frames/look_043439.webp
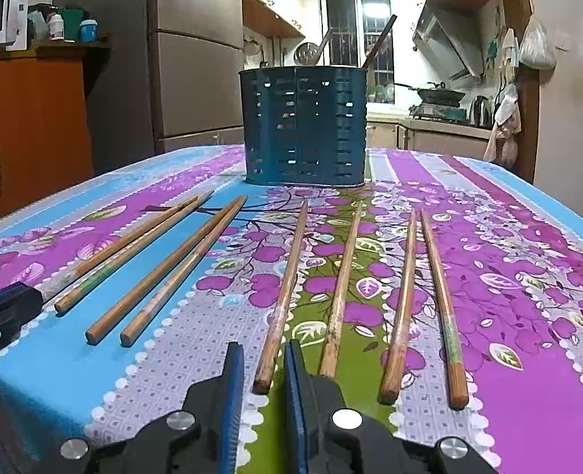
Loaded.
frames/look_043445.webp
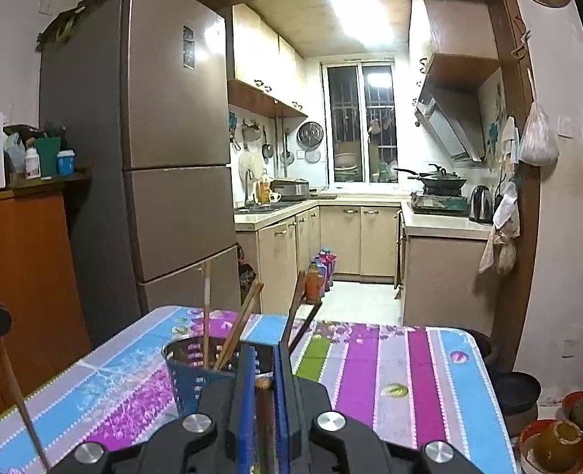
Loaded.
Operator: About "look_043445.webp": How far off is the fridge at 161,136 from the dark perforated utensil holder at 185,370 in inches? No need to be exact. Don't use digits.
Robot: Thirty-five inches
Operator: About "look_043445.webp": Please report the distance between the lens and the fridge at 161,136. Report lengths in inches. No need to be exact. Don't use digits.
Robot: Forty inches
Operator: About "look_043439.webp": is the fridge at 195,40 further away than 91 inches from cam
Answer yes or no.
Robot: No
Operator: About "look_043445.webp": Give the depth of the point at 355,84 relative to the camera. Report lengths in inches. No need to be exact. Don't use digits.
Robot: One hundred thirty-five inches
